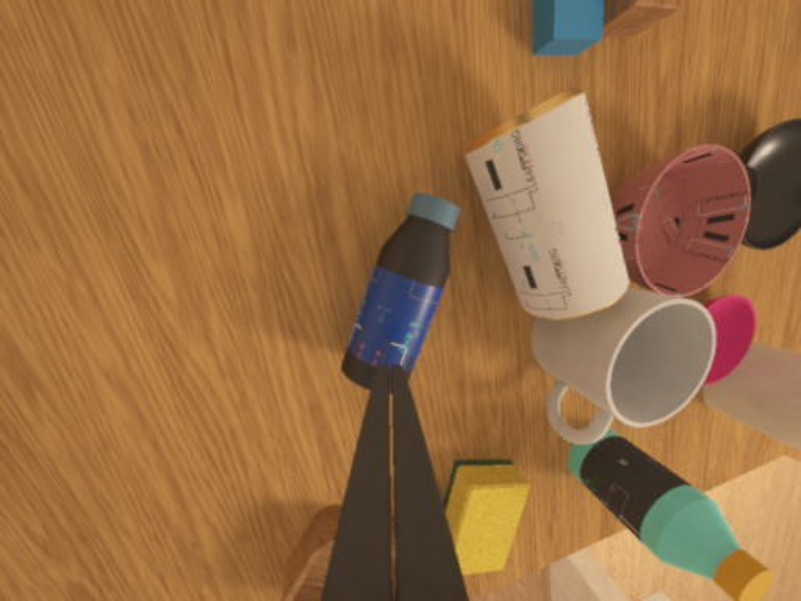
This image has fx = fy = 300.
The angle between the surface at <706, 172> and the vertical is 18 deg.
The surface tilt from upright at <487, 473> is 1 deg.
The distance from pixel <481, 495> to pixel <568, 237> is 20.5 cm.
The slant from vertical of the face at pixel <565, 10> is 90 deg.
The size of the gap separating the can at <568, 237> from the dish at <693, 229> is 1.8 cm.
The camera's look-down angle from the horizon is 70 deg.
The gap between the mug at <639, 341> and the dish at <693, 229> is 0.5 cm.
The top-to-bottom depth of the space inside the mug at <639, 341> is 6.6 cm.
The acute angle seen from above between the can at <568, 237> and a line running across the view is 63 deg.
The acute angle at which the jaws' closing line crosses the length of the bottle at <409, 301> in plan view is 69 deg.
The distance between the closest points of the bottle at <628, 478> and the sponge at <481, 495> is 6.6 cm.
